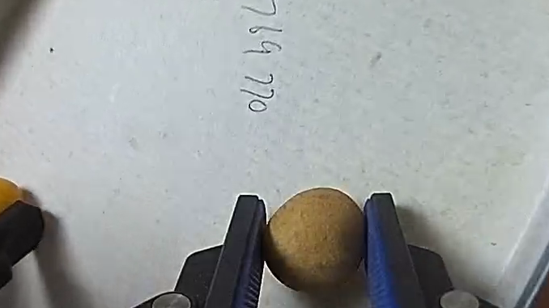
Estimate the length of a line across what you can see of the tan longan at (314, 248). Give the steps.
Actual size ≈ 2.5 cm
Edges: (314, 187), (314, 293)
Apparent size = 293 − 187 = 106 px
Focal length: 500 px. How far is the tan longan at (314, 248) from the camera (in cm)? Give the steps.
Depth = focal length × actual size / apparent size = 500 × 2.5 / 106 = 11.8 cm
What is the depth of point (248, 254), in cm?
9.5
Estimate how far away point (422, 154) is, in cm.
13.2
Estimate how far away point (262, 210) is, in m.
0.117
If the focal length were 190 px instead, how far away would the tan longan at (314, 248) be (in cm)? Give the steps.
Depth = focal length × actual size / apparent size = 190 × 2.5 / 106 = 4.5 cm
